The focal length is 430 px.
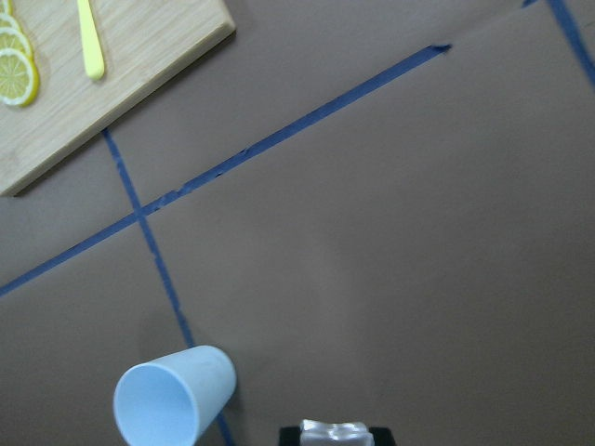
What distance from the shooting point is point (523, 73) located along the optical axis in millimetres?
309

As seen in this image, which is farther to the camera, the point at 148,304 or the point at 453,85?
the point at 148,304

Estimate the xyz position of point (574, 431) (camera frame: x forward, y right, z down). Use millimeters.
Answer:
(306, 197, 151)

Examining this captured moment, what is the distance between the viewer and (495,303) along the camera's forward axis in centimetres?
32.1

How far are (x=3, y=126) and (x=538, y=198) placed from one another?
530 millimetres

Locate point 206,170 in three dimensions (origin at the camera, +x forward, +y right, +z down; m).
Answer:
(0.401, -0.086, -0.048)

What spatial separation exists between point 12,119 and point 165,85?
0.190 metres

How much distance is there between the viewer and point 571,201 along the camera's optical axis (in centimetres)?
30.2

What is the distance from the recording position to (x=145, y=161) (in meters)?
0.424

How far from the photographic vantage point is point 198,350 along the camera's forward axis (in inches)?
15.16

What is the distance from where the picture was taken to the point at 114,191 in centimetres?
43.9

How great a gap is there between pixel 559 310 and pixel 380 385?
146 mm

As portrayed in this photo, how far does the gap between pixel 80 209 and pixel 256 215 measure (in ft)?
0.674

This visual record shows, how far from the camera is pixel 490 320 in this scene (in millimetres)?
323

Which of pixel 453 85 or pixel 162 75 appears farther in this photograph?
pixel 162 75

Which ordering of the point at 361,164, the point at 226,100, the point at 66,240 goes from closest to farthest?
1. the point at 361,164
2. the point at 226,100
3. the point at 66,240

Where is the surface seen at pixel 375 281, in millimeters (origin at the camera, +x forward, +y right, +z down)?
(351, 62, 49)

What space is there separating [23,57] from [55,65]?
0.036 m

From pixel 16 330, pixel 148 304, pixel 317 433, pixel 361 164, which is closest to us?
pixel 317 433

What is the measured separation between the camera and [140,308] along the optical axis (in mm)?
433

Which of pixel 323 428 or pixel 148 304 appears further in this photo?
pixel 148 304

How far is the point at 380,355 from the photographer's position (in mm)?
352

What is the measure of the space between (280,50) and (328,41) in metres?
0.043
